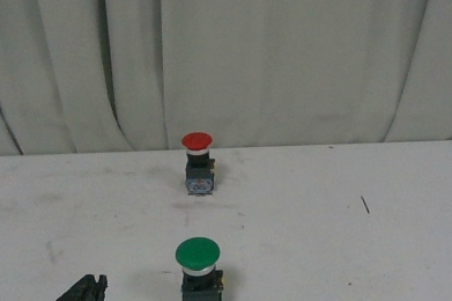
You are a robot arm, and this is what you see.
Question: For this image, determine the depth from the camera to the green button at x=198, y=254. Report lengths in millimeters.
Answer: 394 millimeters

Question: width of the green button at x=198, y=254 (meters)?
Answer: 0.04 meters

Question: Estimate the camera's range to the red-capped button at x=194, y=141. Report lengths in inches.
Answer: 23 inches

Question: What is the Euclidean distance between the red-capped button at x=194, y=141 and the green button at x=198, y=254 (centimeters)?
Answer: 21 centimeters

